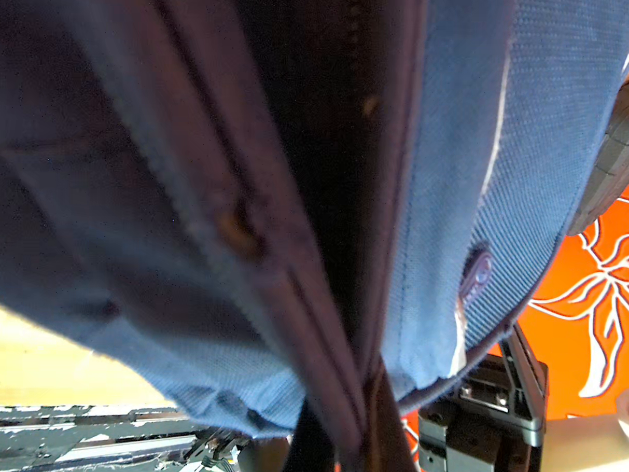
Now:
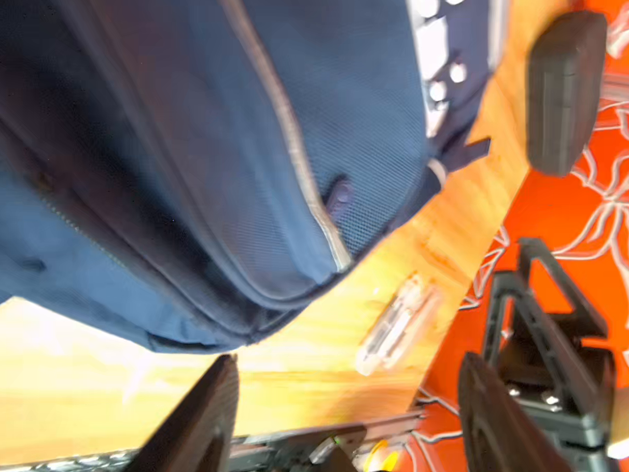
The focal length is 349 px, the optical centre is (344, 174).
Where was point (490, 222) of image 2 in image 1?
hidden
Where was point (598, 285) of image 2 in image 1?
[564, 347]
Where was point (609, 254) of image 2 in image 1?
[585, 321]
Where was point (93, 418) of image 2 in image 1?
[47, 370]
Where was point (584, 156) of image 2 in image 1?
[594, 221]
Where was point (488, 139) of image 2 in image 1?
hidden
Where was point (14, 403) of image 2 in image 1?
out of view
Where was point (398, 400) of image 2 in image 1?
hidden
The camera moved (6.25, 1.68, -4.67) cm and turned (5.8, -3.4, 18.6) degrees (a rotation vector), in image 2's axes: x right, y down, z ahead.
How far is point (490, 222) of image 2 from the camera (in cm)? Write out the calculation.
Same point in image 1: hidden, so can't triangulate
Depth by eye ≈ 64.2 cm
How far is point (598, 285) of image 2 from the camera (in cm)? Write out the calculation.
Same point in image 1: (564, 347)
Lens distortion: small, but non-square pixels can throw off triangulation
Depth by eye ≈ 62.6 cm
